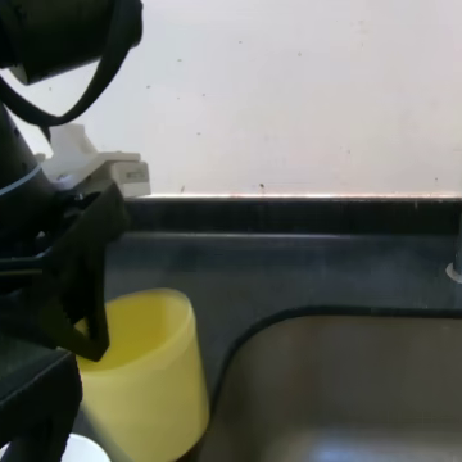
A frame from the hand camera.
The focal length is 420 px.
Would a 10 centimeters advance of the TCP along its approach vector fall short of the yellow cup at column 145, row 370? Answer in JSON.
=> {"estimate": false}
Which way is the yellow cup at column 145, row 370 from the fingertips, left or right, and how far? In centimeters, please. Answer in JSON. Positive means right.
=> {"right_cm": -7.2}
